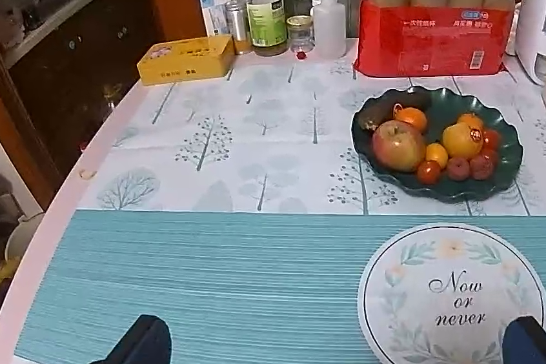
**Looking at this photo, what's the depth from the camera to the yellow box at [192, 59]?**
About 687mm.

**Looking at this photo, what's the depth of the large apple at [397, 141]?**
About 472mm.

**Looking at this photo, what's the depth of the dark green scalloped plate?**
About 607mm.

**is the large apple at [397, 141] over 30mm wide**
yes

